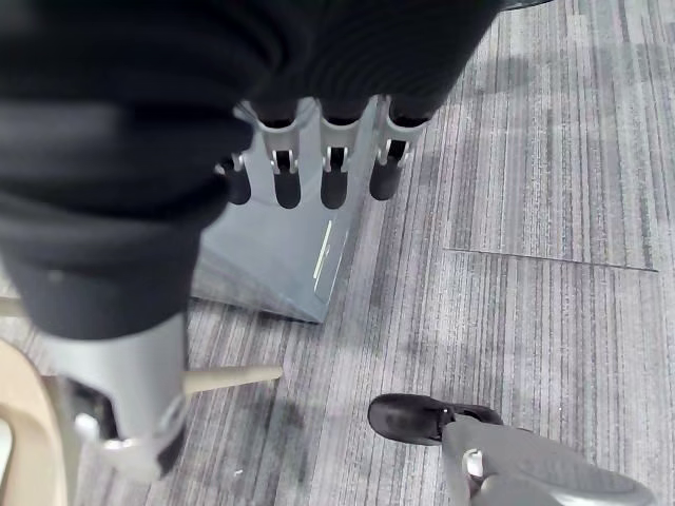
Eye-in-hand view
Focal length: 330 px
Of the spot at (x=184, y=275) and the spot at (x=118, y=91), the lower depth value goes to the spot at (x=118, y=91).
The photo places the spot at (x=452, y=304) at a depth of 538 millimetres.
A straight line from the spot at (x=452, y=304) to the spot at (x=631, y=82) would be 509 millimetres long.
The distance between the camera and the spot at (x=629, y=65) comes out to 585 millimetres.
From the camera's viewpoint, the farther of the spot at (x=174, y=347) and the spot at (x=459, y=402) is the spot at (x=459, y=402).
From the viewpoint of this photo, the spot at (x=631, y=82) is 576 millimetres away.
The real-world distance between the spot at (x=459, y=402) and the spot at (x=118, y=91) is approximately 558 millimetres.
